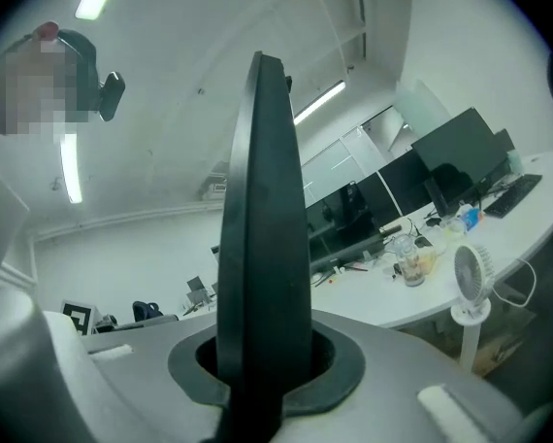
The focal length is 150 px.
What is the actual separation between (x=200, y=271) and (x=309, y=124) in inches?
178.22

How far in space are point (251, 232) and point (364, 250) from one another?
100.1 cm

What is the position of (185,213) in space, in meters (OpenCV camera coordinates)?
(-2.490, -0.251, 3.629)

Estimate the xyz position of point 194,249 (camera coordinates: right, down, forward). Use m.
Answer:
(-2.109, 0.698, 3.412)

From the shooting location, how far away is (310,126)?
323.7 centimetres

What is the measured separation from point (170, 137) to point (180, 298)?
3.282m

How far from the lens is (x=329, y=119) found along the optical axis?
299.1cm

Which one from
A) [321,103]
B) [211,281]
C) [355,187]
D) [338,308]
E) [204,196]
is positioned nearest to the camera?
[338,308]

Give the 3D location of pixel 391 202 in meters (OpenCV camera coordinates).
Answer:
(0.849, -0.149, 0.932)

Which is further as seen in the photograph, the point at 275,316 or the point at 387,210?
the point at 387,210

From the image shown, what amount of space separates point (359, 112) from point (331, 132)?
0.800 m

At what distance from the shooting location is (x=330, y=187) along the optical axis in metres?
3.237

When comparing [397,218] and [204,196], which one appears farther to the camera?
[204,196]

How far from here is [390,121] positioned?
2383 millimetres

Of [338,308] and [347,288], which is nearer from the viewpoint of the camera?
[338,308]

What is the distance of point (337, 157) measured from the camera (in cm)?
306.3

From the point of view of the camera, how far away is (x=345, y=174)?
9.900 ft

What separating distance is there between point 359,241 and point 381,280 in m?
0.286

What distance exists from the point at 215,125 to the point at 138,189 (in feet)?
7.009

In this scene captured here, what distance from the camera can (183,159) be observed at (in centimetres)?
268.7

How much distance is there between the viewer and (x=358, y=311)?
0.454 m

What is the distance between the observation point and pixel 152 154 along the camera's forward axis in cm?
207.7

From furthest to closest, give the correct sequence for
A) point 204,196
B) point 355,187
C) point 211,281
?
1. point 204,196
2. point 211,281
3. point 355,187
